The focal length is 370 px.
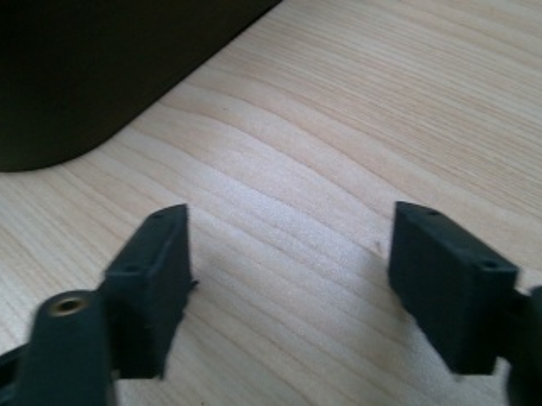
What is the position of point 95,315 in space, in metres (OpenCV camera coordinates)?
(-0.027, 0.017, 0.056)

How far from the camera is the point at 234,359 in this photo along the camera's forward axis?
0.313ft

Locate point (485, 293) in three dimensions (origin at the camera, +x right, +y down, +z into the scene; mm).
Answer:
(36, 15, 64)

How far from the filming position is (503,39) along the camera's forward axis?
16.6 centimetres

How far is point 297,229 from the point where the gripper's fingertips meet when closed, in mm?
5

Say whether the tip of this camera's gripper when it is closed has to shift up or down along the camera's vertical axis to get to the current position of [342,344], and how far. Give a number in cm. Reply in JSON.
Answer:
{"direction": "down", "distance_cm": 3.1}

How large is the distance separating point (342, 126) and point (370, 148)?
0.044ft

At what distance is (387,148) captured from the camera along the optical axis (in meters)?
0.13

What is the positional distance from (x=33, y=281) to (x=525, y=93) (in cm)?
18.8

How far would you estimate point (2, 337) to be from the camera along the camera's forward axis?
0.10m

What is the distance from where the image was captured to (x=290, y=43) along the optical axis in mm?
163

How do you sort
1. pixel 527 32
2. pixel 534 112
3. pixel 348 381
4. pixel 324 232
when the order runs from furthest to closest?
pixel 527 32
pixel 534 112
pixel 324 232
pixel 348 381

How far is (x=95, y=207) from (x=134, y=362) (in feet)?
0.23

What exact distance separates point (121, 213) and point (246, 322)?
2.10 inches

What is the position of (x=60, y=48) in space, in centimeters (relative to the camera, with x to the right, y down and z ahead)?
(-5.8, -4.3, 9.9)

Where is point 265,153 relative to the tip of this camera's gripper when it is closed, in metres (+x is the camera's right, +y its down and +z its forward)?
(-0.007, -0.024, 0.018)

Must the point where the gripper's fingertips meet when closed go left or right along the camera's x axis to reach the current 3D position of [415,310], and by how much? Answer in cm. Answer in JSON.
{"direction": "right", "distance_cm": 2.6}

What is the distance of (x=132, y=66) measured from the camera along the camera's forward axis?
0.12 m

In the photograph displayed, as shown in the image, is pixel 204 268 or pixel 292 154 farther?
pixel 292 154

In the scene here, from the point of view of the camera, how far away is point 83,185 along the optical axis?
12.2cm

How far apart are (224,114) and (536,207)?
11.1cm

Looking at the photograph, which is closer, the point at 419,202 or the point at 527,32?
the point at 419,202

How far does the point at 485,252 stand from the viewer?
0.220 ft

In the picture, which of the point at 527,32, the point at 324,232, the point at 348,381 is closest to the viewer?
the point at 348,381

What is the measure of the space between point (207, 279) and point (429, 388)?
64 millimetres

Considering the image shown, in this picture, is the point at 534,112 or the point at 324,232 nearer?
the point at 324,232

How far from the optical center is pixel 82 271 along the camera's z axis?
4.20 inches
